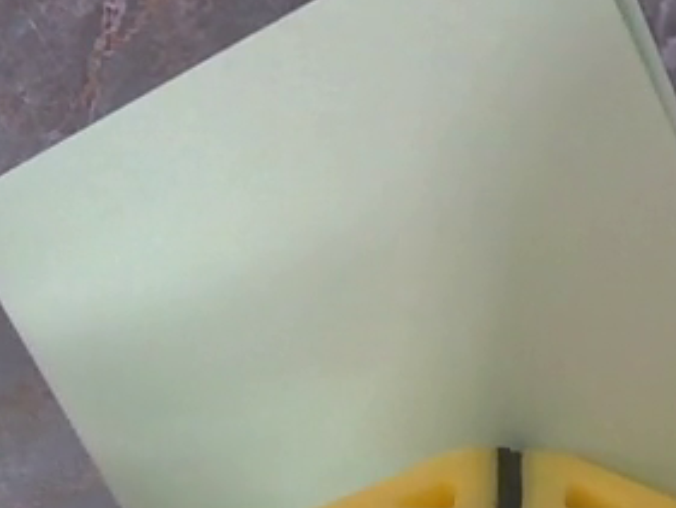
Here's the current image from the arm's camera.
Prompt: What distance is the surface at [520, 13] from the camera at?
A. 0.575 metres B. 0.292 metres C. 0.075 metres D. 0.148 metres
Response: C

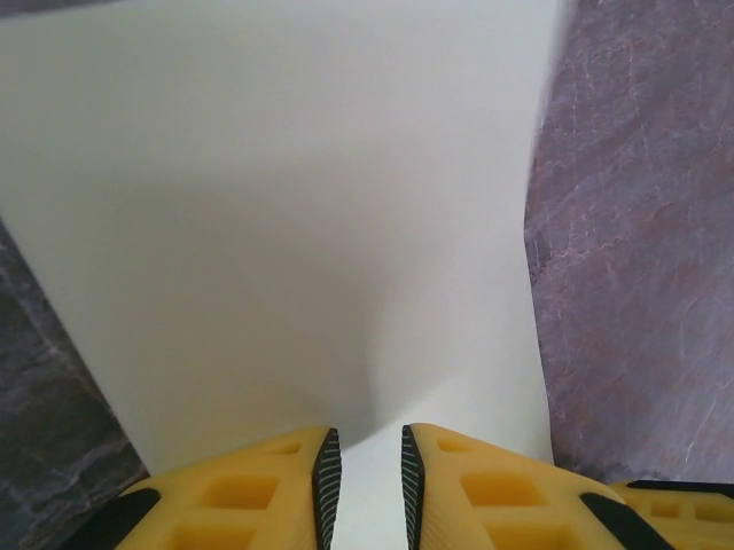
Prompt: What distance is the surface at [172, 186] from the camera at?
A. 0.030 metres B. 0.064 metres C. 0.014 metres D. 0.007 metres
Response: B

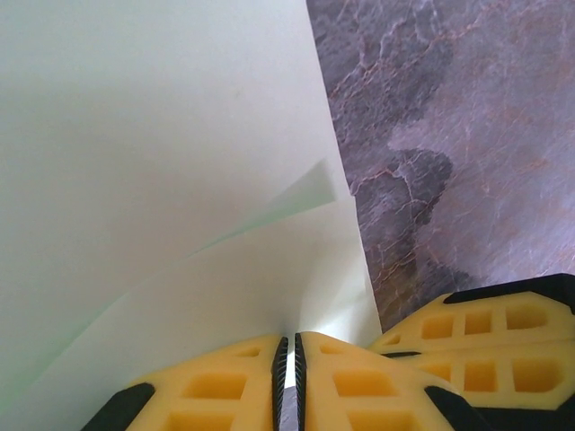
Prompt: What distance is the surface at [463, 179] from the camera at?
A. 0.689 metres B. 0.371 metres C. 0.200 metres D. 0.107 metres
Response: D

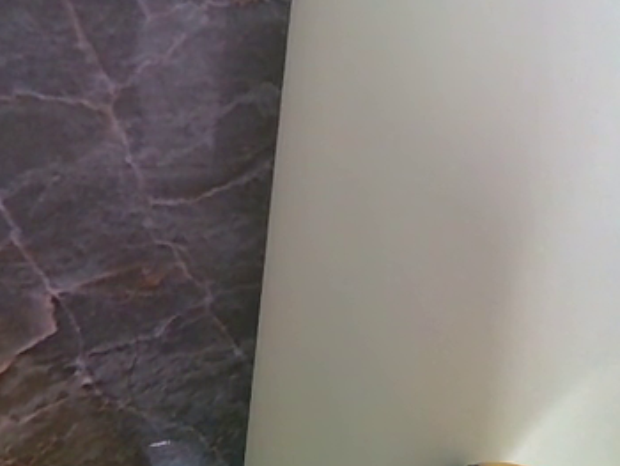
Prompt: What distance is the surface at [376, 302] from the camera at?
A. 0.092 metres B. 0.414 metres C. 0.151 metres D. 0.250 metres
Response: A

